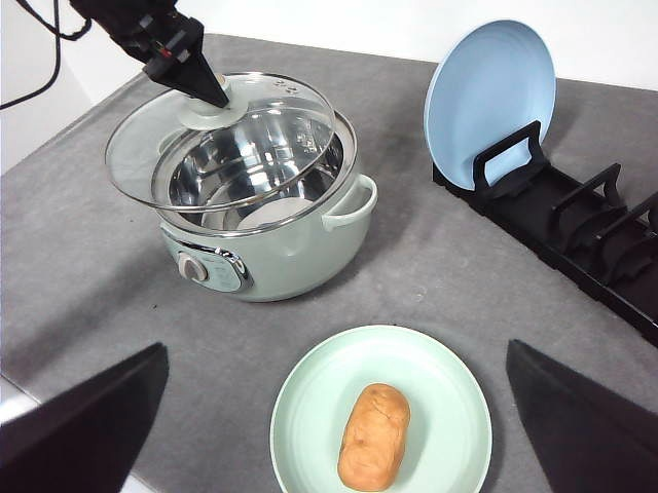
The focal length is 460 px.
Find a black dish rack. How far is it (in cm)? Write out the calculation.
Pixel: (581, 230)
Endpoints: (542, 260), (613, 164)
Size in pixels = √((613 − 542)² + (260 − 164)²) = 119 px
True size ≈ 12.8 cm
Depth = focal length × true size / size in pixels = 460 × 12.8 / 119 = 49.5 cm
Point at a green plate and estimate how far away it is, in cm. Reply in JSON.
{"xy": [448, 435], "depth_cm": 42.6}
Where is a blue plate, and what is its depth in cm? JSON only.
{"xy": [491, 86], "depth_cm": 58.4}
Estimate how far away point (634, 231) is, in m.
0.525
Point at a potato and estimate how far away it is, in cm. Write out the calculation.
Pixel: (375, 430)
Endpoints: (344, 430), (404, 445)
Size in pixels = √((404 − 344)² + (445 − 430)²) = 62 px
True size ≈ 5.2 cm
Depth = focal length × true size / size in pixels = 460 × 5.2 / 62 = 38.6 cm
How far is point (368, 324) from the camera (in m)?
0.522
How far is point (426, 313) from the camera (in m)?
0.518
